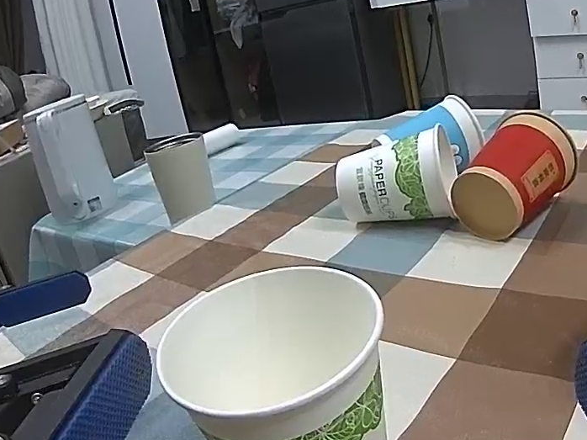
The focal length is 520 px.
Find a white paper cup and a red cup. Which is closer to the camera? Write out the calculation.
White paper cup: pixel (271, 359), depth ≈ 16.9 cm
Red cup: pixel (523, 166), depth ≈ 32.8 cm
Comparison: 16.9 < 32.8
Answer: white paper cup
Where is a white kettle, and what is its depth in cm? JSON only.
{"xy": [60, 132], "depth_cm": 82.2}
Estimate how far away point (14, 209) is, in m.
0.950
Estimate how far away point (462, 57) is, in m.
2.348
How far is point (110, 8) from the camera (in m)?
2.992
